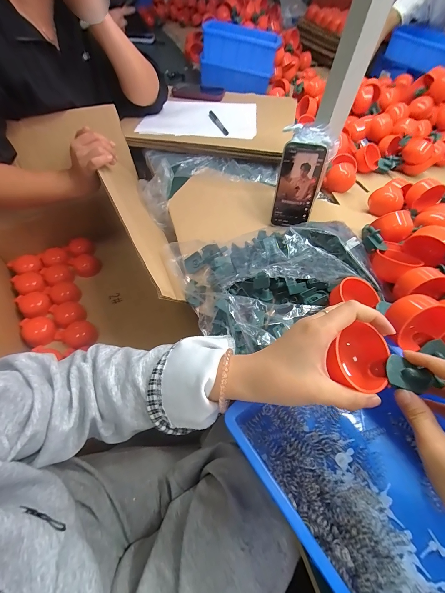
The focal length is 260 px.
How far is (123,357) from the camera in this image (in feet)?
0.948

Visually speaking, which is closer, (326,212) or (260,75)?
(326,212)

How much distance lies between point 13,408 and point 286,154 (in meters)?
0.508

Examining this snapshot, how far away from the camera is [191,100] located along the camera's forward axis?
2.708 feet

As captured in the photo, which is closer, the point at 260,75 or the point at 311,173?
the point at 311,173

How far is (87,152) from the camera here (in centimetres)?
49.5

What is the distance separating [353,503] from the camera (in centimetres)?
26.2

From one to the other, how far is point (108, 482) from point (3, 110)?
0.727m

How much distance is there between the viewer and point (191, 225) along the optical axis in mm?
636

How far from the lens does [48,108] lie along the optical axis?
0.582 meters

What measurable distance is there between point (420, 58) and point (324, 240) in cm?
120.2

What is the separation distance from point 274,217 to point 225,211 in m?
0.154

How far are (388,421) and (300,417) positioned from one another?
0.108 meters

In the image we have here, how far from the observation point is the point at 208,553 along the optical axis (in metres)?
0.286

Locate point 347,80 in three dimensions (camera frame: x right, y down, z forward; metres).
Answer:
(0.211, -0.365, 0.437)

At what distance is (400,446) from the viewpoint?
30.4 cm

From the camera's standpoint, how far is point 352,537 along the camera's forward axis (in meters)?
0.242

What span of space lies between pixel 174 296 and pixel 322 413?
9.63 inches

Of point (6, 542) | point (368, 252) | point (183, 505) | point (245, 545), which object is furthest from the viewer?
point (368, 252)

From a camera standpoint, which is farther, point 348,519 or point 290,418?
point 290,418

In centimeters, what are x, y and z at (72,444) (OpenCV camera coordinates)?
(-16.4, 16.1, 28.3)

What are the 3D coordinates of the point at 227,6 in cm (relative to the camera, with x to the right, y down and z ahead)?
(2.1, -118.1, 105.5)

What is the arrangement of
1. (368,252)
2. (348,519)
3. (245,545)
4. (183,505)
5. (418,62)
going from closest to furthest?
(348,519)
(245,545)
(183,505)
(368,252)
(418,62)
